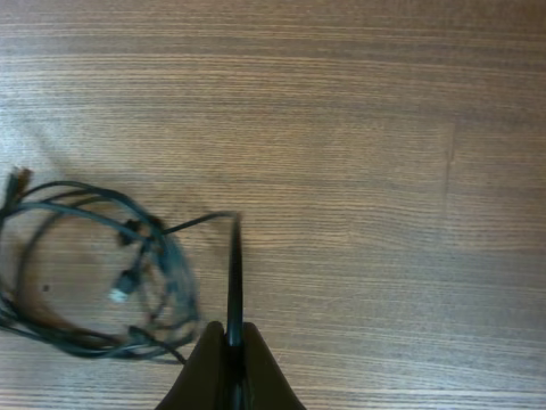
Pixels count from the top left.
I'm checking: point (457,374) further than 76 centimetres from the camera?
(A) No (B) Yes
A
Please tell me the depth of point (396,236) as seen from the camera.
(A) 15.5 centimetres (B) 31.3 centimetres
B
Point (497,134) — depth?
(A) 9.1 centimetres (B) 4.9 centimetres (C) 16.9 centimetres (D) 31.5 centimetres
D
